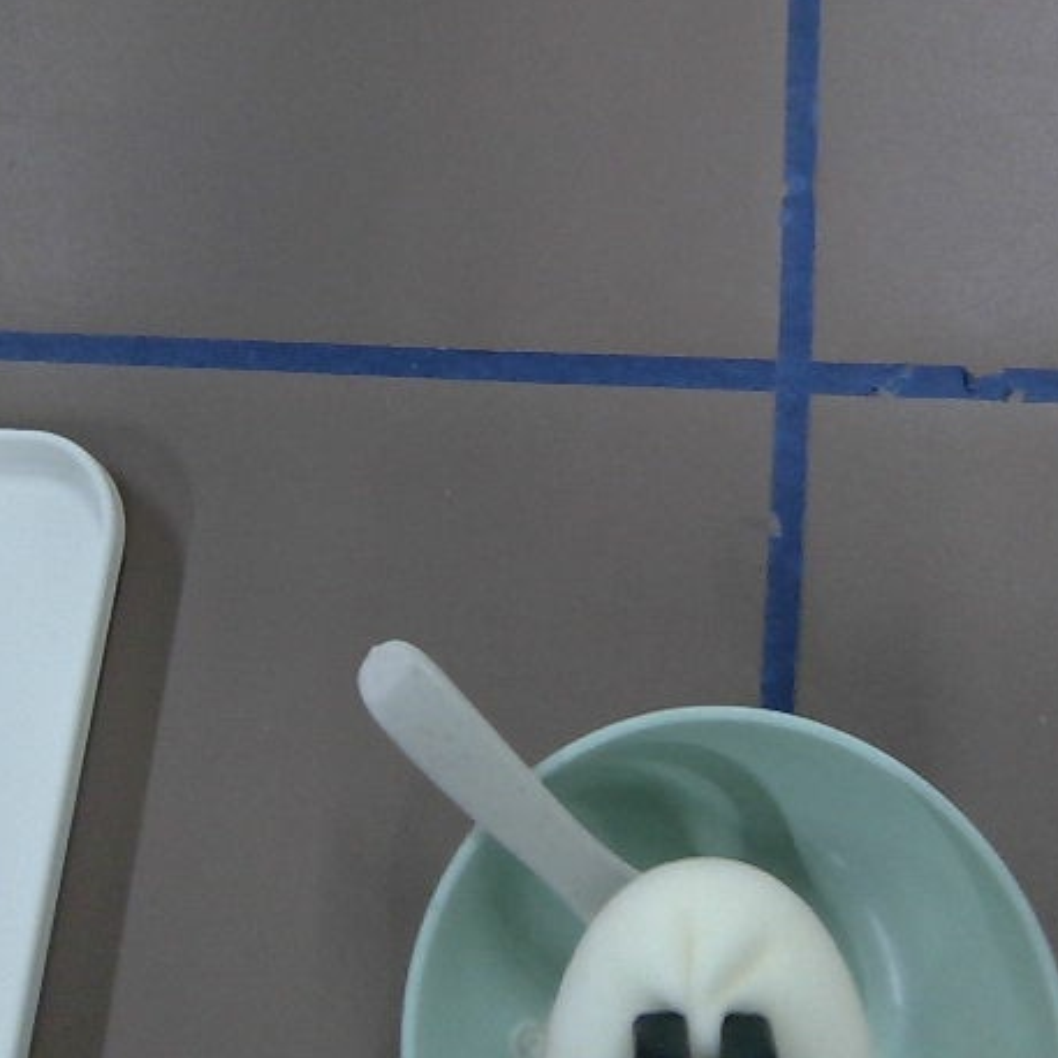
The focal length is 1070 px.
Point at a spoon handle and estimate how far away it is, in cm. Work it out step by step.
Position in the image: (410, 695)
Opposite edges: (461, 804), (514, 752)
Span in the image = sqrt((514 - 461)**2 + (804 - 752)**2) = 74 px
Physical span ~ 1.5 cm
Distance from the camera = focal length * physical span / span in the image = 1070 * 1.5 / 74 = 21.7 cm
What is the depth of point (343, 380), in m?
0.327
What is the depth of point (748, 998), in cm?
17.1
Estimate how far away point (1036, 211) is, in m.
0.311
